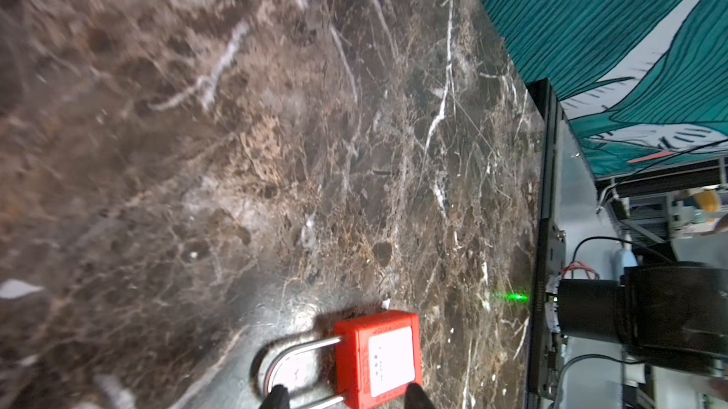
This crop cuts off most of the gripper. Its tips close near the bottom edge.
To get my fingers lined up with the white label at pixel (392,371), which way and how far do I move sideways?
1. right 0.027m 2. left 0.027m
1. right 0.027m
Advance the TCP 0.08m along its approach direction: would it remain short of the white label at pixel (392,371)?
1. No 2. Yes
1. No
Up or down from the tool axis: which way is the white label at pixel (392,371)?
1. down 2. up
1. down
